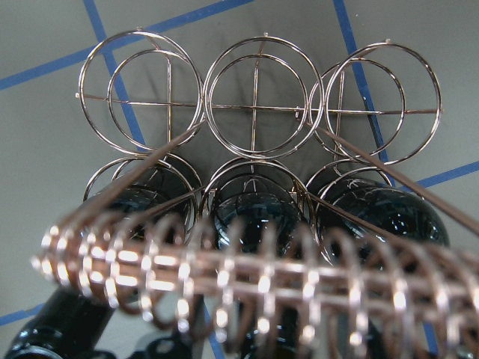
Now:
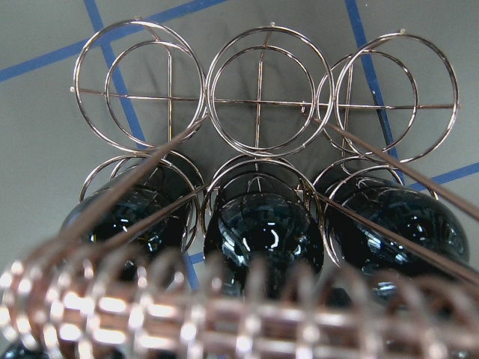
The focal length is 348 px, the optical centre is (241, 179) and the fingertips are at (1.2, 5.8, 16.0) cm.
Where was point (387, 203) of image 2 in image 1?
[374, 202]
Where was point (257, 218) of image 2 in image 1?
[252, 216]
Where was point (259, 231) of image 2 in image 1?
[253, 227]
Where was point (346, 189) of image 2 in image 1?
[336, 189]
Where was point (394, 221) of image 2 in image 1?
[379, 218]
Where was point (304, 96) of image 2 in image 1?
[297, 101]
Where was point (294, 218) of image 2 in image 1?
[286, 215]
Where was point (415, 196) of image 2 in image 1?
[400, 195]
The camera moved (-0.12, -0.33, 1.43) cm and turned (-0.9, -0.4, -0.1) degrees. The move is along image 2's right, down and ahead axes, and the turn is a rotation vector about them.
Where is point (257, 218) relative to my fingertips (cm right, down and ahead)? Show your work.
Same point in image 1: (252, 216)
Lens distortion: small
Without the rotation = (252, 216) rotated by (0.9, 0.4, 0.1) degrees = (254, 211)
Parallax in y = 211 - 218 = -7 px, too small to triangulate
Depth ≈ 19.2 cm
Right of the camera = (x - centre x) · depth / focal length = (257 - 241) · 19.2 / 348 = 0.9 cm
Down from the camera = (y - centre y) · depth / focal length = (218 - 179) · 19.2 / 348 = 2.2 cm
Offset = (right, down, depth) - fingertips = (0.9, 2.2, 19.2) - (1.2, 5.8, 16.0) = (-0.3, -3.6, 3.2) cm
Between the fingers? no
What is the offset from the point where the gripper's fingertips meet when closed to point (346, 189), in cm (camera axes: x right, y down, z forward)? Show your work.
Same point in image 1: (336, 189)
Lens distortion: small
Without the rotation = (336, 189) rotated by (0.9, 0.4, 0.1) degrees = (339, 184)
Parallax in x = 339 - 346 = -7 px, too small to triangulate
Depth ≈ 25.5 cm
Right of the camera = (x - centre x) · depth / focal length = (346 - 241) · 25.5 / 348 = 7.7 cm
Down from the camera = (y - centre y) · depth / focal length = (189 - 179) · 25.5 / 348 = 0.7 cm
Offset = (right, down, depth) - fingertips = (7.7, 0.7, 25.5) - (1.2, 5.8, 16.0) = (6.5, -5.1, 9.5) cm
Between the fingers? no
